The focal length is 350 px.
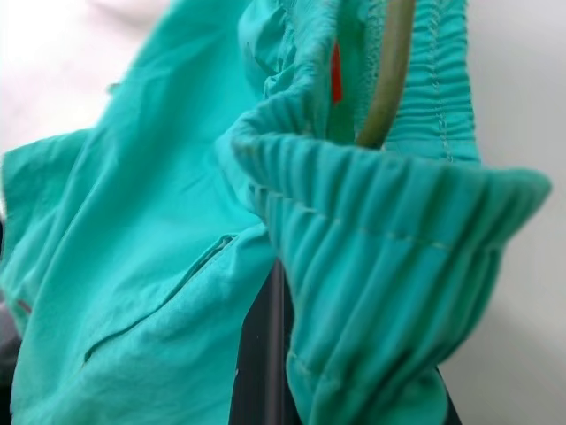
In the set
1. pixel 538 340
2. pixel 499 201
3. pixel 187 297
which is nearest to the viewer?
pixel 499 201

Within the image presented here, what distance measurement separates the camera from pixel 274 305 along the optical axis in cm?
6.8

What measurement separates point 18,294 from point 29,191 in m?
0.058

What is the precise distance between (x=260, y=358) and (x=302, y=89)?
0.054m

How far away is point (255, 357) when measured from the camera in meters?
0.062

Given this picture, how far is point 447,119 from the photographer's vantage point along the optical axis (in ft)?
0.344

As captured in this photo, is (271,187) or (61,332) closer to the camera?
(271,187)

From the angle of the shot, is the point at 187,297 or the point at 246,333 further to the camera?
the point at 187,297

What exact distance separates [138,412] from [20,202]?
14.4 cm

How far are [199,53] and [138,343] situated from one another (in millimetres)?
147

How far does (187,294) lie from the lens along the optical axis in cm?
10.4

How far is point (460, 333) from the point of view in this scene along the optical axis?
0.060 m

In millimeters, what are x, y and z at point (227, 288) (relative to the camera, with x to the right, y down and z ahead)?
(-14, 21, 97)

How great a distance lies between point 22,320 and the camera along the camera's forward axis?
167 mm

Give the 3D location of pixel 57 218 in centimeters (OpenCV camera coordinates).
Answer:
(-11.3, 0.3, 17.6)

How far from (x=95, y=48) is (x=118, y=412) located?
0.294m

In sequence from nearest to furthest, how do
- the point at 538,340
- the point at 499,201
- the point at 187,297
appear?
the point at 499,201 < the point at 187,297 < the point at 538,340

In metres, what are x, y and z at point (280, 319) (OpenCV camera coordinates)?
(0.000, 0.020, 0.066)

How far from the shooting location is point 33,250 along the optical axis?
181mm

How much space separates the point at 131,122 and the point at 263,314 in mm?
143

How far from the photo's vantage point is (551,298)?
15.3 cm

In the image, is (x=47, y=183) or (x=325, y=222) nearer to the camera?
(x=325, y=222)

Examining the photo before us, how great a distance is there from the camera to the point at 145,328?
0.363 ft
